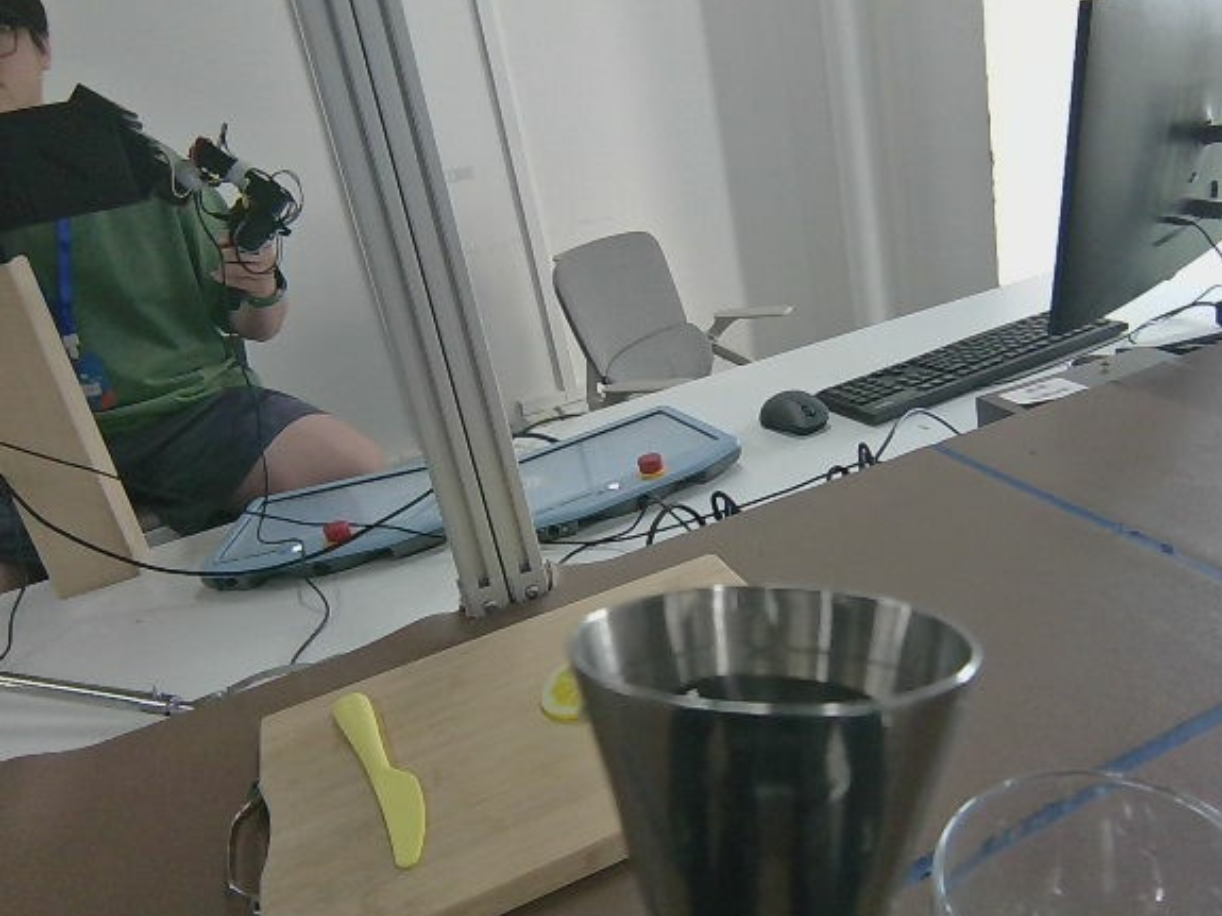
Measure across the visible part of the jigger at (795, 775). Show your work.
True span ≈ 6.2 cm
Endpoints: (608, 775), (934, 775)
Apparent span = 934 - 608 = 326 px
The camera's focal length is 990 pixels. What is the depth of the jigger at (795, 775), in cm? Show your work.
Distance from the camera = focal length * true span / apparent span = 990 * 6.2 / 326 = 18.8 cm
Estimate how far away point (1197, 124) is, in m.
1.085
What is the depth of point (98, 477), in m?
1.191
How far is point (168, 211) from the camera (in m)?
1.531
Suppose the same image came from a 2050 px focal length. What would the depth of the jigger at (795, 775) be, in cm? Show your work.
Distance from the camera = focal length * true span / apparent span = 2050 * 6.2 / 326 = 39.0 cm
